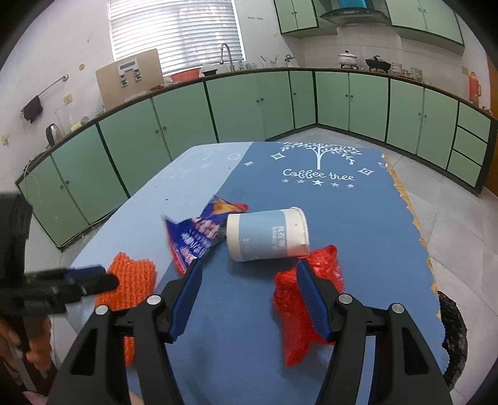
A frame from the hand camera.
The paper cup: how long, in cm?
Looks like 7.6 cm.
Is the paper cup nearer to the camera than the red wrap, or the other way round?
The red wrap is in front.
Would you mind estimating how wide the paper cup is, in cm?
About 4.6 cm.
